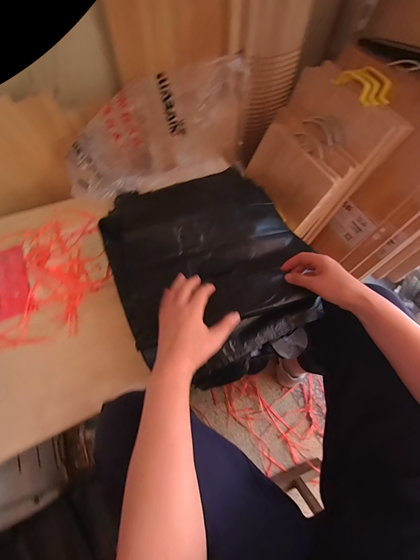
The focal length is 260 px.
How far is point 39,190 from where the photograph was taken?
65.3 centimetres

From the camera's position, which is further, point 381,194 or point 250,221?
point 381,194

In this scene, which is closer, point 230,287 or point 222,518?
point 222,518

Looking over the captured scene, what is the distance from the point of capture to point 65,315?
19.38 inches

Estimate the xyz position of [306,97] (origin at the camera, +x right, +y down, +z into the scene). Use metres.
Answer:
(0.238, -0.449, 0.633)

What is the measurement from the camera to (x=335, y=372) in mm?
478

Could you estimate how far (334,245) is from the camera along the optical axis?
2.787 ft

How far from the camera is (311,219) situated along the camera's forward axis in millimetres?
625

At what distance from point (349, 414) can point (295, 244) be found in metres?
0.32

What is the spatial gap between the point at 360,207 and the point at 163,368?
641mm

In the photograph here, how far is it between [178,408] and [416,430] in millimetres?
357

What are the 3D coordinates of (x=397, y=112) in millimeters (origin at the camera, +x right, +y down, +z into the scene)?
(396, -354, 545)

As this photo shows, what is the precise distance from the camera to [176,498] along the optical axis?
263 millimetres

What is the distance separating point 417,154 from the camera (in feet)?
1.74

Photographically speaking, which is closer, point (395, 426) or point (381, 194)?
point (395, 426)

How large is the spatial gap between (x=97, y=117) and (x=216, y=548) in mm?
768

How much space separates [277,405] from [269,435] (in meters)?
0.08

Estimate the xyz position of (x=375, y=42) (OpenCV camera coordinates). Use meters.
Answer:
(0.361, -0.518, 0.561)

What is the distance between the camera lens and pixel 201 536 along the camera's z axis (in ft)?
0.89

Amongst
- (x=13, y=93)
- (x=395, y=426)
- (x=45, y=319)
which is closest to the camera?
(x=395, y=426)

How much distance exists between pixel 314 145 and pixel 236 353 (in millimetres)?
511

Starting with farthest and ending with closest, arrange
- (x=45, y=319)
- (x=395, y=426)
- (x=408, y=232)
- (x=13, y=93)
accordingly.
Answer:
(x=408, y=232)
(x=13, y=93)
(x=45, y=319)
(x=395, y=426)

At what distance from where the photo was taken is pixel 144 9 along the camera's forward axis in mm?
531
